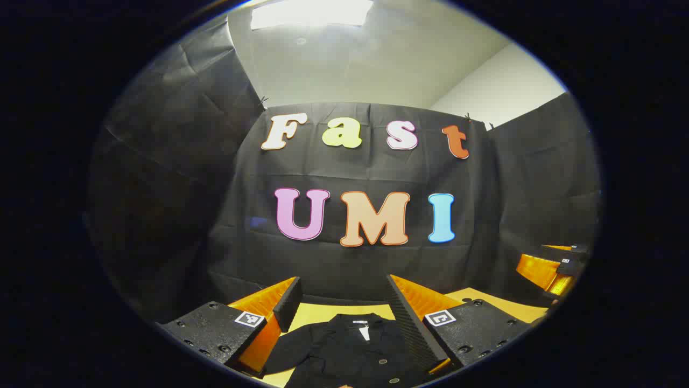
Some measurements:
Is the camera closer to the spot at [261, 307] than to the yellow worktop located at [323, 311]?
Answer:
yes
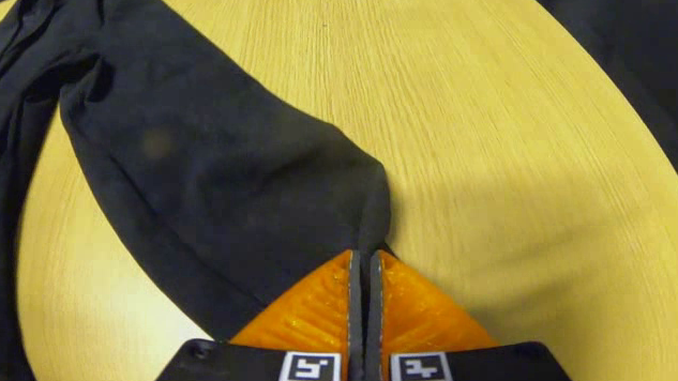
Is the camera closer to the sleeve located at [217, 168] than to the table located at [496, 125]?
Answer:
yes
